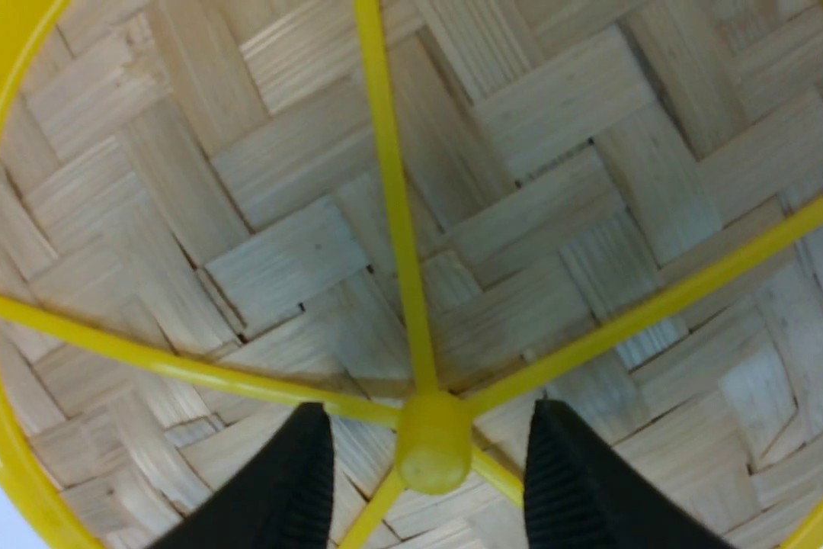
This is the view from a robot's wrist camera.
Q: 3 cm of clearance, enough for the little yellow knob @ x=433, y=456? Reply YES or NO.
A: YES
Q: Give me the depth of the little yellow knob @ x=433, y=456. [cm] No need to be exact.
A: 12 cm
